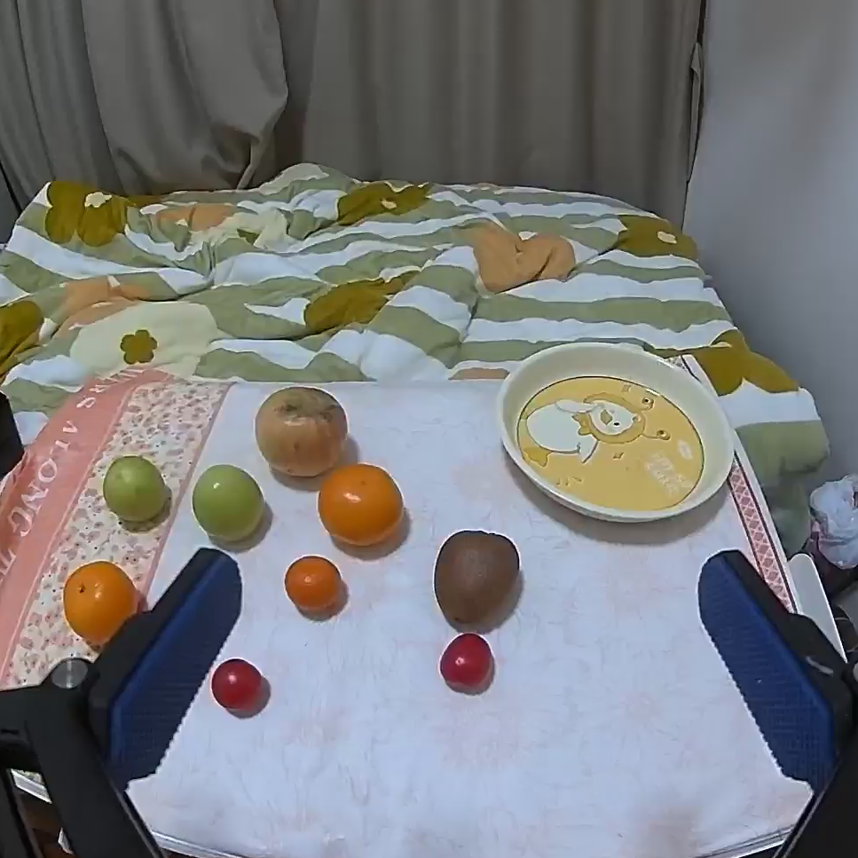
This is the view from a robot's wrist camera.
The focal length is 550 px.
Suppose the small mandarin at (314, 584) leans over sideways onto the fuzzy brown oval kiwi. Which side of the small mandarin at (314, 584) should be propped, left or right, camera's view?
right

If this camera image were flipped horizontally twice, which side of the fuzzy brown oval kiwi would the small mandarin at (314, 584) be on: left or right?
left

Is it a mistake to try to cover the small mandarin at (314, 584) with a cloth cut exactly to the outline of the blotchy skin?
no

Suppose the small mandarin at (314, 584) and the blotchy skin traded containers that were each made to measure. Which would end up with spare room, the blotchy skin or the small mandarin at (314, 584)?
the small mandarin

